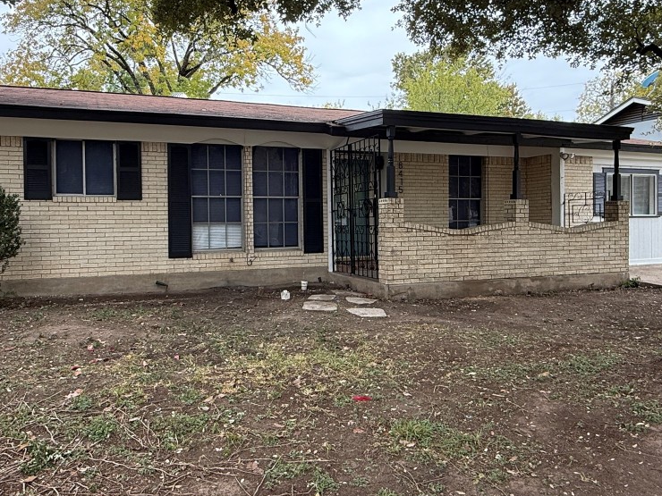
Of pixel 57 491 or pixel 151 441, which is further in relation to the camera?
pixel 151 441

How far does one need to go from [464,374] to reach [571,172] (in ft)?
32.3

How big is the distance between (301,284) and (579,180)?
7885mm

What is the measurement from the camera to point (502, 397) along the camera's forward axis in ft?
13.1

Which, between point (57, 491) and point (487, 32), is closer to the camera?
point (57, 491)

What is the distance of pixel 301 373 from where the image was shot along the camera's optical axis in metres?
4.45

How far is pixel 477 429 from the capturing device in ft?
11.3

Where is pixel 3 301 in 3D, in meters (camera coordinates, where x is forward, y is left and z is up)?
(7.12, 4.88, -0.80)

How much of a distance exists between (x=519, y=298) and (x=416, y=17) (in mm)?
4746

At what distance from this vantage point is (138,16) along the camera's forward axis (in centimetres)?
2031

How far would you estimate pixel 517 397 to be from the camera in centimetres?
402

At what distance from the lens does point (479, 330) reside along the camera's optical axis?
20.4ft

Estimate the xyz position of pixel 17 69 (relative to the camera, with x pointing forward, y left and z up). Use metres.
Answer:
(20.01, 13.23, 7.55)

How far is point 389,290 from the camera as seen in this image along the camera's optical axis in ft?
26.5

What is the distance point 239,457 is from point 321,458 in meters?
0.48

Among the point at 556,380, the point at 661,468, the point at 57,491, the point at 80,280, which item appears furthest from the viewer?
the point at 80,280

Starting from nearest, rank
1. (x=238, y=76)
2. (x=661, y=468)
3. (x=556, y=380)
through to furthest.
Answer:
(x=661, y=468)
(x=556, y=380)
(x=238, y=76)

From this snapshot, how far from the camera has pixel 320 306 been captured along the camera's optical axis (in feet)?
24.4

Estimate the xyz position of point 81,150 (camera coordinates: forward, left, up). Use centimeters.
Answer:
(793, 410, 160)

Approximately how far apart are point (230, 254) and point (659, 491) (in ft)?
24.0

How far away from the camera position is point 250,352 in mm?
5034

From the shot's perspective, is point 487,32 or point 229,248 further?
point 229,248

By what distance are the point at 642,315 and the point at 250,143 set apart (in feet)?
21.8
